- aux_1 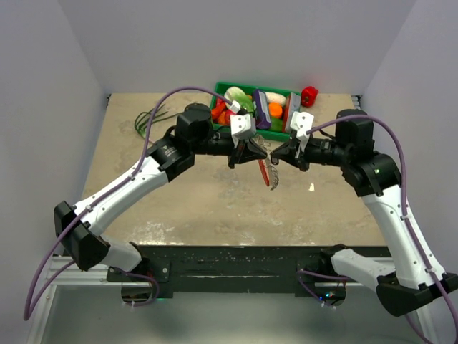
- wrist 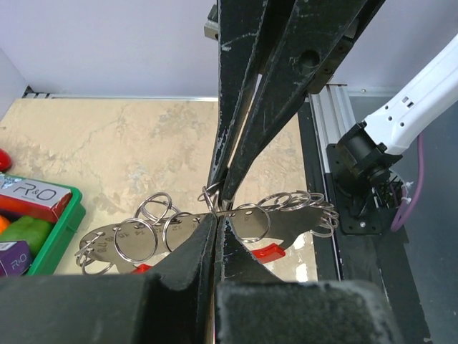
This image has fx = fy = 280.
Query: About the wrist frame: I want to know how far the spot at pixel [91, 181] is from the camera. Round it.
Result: 56 cm.
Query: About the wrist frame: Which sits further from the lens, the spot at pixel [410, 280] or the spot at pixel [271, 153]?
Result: The spot at pixel [271, 153].
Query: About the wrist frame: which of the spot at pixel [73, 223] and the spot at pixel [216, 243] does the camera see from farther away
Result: The spot at pixel [73, 223].
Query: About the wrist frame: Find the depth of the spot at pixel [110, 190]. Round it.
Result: 55 cm.
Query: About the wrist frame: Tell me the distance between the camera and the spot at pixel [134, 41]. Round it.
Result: 62 cm.
